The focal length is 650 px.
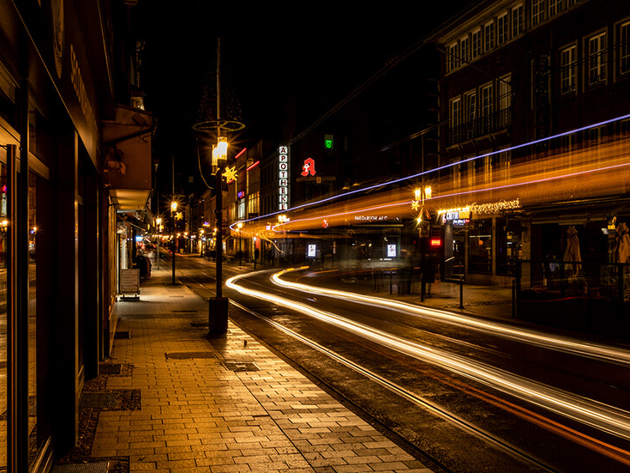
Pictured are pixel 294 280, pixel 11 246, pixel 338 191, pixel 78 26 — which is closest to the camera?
pixel 11 246

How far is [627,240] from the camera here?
17107 mm

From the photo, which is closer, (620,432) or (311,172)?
(620,432)

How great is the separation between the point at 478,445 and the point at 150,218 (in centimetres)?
4935

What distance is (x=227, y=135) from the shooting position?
676 inches

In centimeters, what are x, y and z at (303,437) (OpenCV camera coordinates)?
(-12, 210, 689)

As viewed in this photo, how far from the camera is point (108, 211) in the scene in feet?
50.2

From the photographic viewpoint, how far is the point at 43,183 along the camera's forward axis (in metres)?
6.27

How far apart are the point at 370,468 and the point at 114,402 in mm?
4117

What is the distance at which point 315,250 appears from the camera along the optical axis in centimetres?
6403

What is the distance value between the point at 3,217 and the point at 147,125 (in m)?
8.72

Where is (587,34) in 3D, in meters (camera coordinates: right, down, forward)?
(11.33, -8.38, 26.59)

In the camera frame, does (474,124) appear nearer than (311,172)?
Yes

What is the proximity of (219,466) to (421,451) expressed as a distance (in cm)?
198

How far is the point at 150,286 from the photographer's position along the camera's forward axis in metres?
34.8

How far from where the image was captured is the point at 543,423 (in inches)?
289

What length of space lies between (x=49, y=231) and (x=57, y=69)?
6.60ft

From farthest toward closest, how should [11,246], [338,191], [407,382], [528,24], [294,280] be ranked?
[338,191]
[294,280]
[528,24]
[407,382]
[11,246]

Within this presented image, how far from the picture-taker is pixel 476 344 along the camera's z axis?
43.9 ft

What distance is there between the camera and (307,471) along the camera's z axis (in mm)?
5779

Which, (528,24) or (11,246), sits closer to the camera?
(11,246)

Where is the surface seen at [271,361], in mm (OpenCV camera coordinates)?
(-779, 2254, 11859)

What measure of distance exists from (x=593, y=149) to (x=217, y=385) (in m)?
21.4
